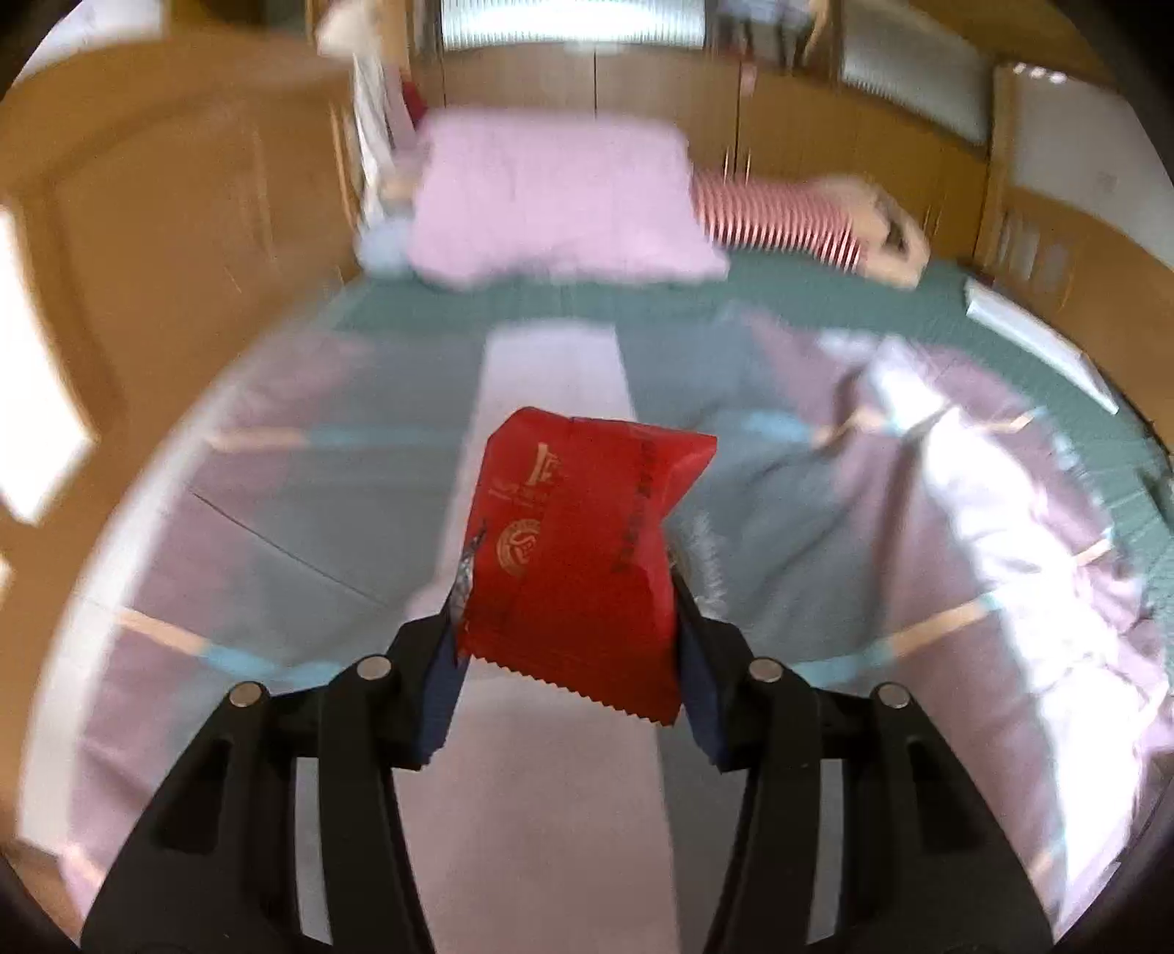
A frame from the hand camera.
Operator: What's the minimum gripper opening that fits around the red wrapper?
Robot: Best guess: 4.9 cm.
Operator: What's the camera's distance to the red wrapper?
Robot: The camera is 9.7 cm from the red wrapper.
